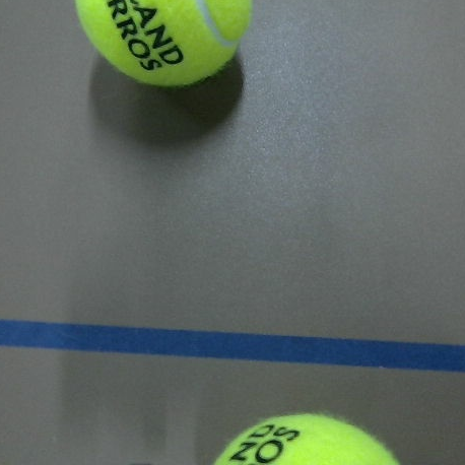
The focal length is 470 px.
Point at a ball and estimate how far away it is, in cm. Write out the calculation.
Position in the image: (169, 30)
Edge pixels: (85, 31), (244, 31)
Apparent size = 244 − 85 = 159 px
Actual size ≈ 6.0 cm
Distance from the camera = focal length × actual size / apparent size = 470 × 6.0 / 159 = 17.7 cm
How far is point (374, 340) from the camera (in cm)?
18.5
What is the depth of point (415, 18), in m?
0.22
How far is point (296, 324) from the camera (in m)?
0.19
